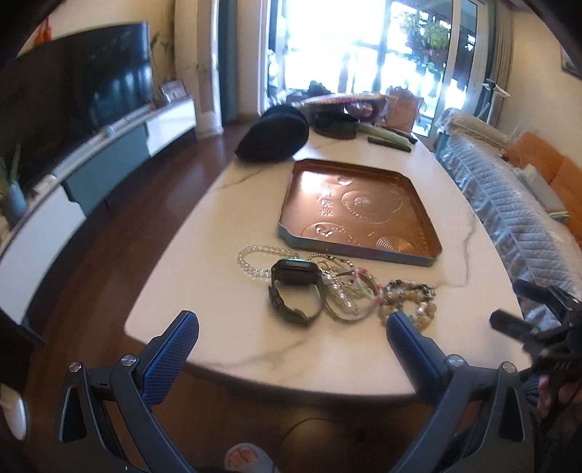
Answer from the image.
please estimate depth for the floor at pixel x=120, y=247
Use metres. 0.809
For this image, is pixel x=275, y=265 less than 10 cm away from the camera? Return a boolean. false
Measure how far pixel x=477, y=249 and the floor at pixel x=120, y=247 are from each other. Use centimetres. 124.6
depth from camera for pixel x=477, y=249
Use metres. 0.320
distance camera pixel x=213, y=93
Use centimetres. 143.1
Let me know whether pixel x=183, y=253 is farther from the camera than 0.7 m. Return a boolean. false
